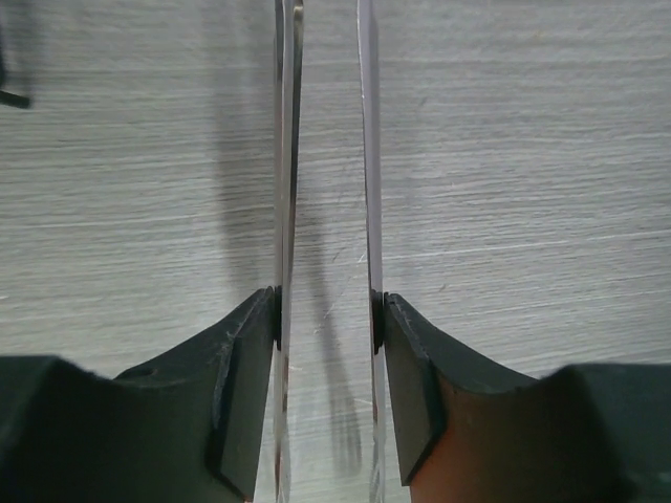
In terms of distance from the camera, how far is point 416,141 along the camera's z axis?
0.21m

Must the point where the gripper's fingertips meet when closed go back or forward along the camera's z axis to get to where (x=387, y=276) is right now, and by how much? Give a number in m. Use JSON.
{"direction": "forward", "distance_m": 0.070}

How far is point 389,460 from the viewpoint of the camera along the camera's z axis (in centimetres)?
24.8

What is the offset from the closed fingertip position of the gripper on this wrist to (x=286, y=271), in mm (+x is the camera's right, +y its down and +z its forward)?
(-23, -7, 58)

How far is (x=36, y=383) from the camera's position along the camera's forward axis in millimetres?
35

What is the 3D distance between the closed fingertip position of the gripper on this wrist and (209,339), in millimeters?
60

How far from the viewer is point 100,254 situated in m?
0.19

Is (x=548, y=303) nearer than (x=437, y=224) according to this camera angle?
No

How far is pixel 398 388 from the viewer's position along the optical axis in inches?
4.51

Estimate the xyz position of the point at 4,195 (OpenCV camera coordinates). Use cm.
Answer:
(-14.7, -2.5, 18.0)

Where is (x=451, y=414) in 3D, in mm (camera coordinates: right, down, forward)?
(18, 26, 64)

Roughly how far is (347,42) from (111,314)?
173mm

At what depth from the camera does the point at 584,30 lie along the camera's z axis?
8.21 inches

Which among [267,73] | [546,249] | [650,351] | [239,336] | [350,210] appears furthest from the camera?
[650,351]

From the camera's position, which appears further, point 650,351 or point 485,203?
point 650,351

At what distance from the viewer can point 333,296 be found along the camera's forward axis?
0.22 m

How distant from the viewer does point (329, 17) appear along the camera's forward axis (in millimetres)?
186

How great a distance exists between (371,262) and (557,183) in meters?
0.11

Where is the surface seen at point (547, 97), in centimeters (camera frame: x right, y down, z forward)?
(11.0, -8.0, 21.3)

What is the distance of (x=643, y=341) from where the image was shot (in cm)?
26.2

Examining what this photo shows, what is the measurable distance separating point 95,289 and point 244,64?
12.7 cm

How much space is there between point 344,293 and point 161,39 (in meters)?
0.15

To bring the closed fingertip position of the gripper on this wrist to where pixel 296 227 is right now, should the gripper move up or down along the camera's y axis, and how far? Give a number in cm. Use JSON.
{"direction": "up", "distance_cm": 3.0}

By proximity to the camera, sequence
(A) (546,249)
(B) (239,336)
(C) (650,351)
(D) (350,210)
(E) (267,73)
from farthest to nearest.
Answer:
(C) (650,351), (A) (546,249), (D) (350,210), (E) (267,73), (B) (239,336)

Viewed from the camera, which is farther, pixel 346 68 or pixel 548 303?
pixel 548 303

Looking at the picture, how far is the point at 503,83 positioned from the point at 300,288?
148 millimetres

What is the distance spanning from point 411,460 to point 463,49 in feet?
0.61
